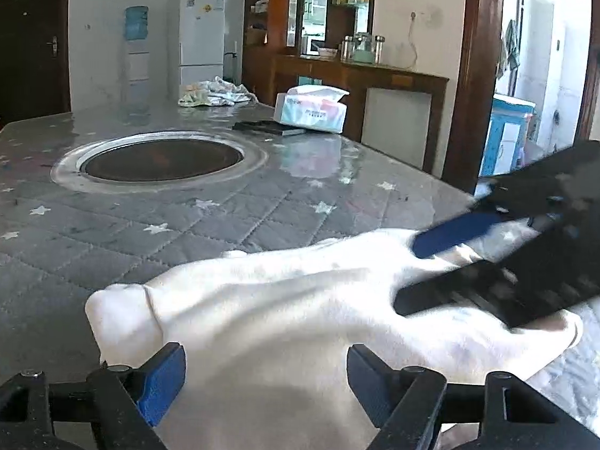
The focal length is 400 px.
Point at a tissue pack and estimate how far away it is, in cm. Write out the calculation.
Pixel: (310, 107)
Edges: (276, 100), (346, 112)
Apparent size = sqrt((346 - 276)**2 + (112 - 100)**2) = 71 px
Actual size ~ 13.0 cm
Depth = focal length * actual size / apparent size = 400 * 13.0 / 71 = 73.2 cm
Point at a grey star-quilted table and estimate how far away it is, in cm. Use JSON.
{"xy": [24, 243], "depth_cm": 30.7}
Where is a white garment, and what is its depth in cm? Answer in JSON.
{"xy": [264, 301], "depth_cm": 21.6}
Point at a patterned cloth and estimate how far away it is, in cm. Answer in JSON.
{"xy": [216, 91], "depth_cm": 100.2}
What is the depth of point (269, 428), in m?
0.145
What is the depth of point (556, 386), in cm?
18.7
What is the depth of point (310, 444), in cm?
13.9
